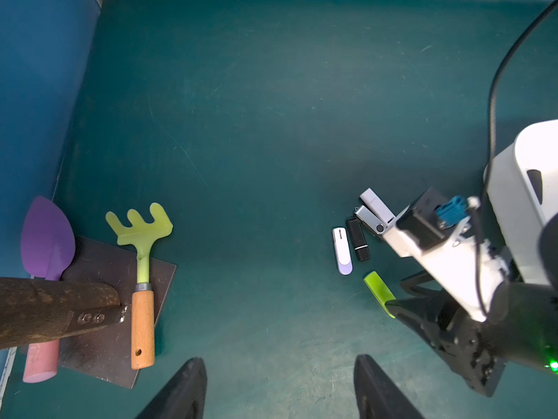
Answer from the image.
Is the dark plate at (102,348) on the gripper's right or left side? Answer in JSON.
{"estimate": "left"}
Are my finger tips less than 200 mm off from the purple toy shovel at (46,236)? Answer in JSON.
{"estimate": false}
The yellow-green toy rake at (140,232): how far in front of the fingers, along the direction the hand points? Use mm. Roughly is fine. Answer in JSON.
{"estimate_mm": 202}
Quick check: fingertips to the dark plate at (102,348), along the approach axis, how far? Use mm. Roughly is fine. Answer in JSON.
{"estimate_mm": 121}
